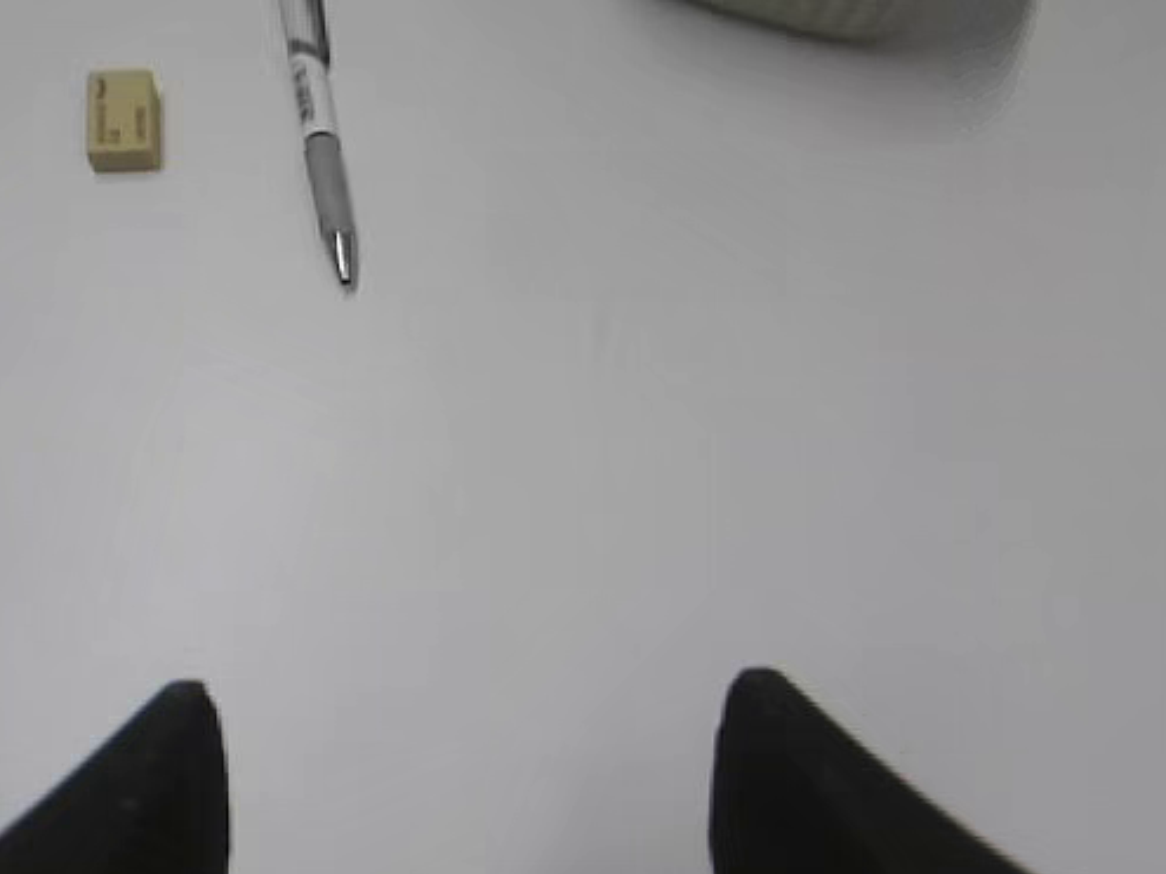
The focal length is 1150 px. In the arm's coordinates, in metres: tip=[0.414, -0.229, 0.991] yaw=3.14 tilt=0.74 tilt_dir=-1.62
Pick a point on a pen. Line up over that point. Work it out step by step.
Pen: pixel (335, 189)
Where the gripper would land: (435, 846)
Error right in the picture: about -0.031 m
Error up in the picture: about 0.209 m
Picture right, in the arm's axes = (cos(yaw), sin(yaw)) = (cos(3.14), sin(3.14)) = (-1.000, 0.002)
Picture up, in the arm's axes = (-sin(yaw), cos(yaw)) = (-0.002, -1.000)
Move = error right * picture right + error up * picture up = -0.031 * (-1.000, 0.002) + 0.209 * (-0.002, -1.000) = (0.031, -0.209) m
New position = tip + move = (0.414, -0.229) + (0.031, -0.209) = (0.445, -0.438) m
Distance to move = sqrt(0.031^2 + (-0.209)^2) = 0.211 m
Lined up to begin with (within 0.02 m)? 0.211 >= 0.02, so no
